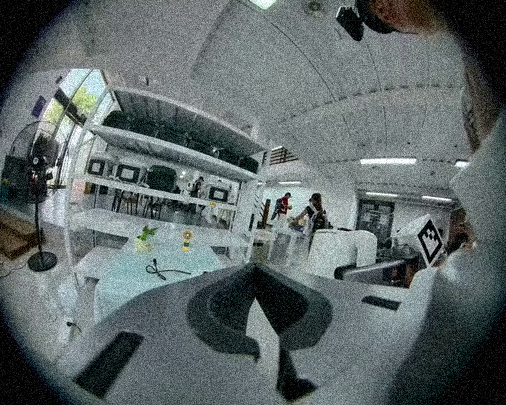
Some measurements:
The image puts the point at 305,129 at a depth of 2.39 m.
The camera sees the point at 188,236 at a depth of 0.80 m.
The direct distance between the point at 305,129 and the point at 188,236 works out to 3.05 m.
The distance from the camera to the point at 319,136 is 2.44 m.
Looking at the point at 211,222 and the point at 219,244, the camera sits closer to the point at 219,244.
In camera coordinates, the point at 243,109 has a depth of 1.81 m.
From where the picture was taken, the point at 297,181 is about 5.18 m away.
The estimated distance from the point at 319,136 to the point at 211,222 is 4.19 m.
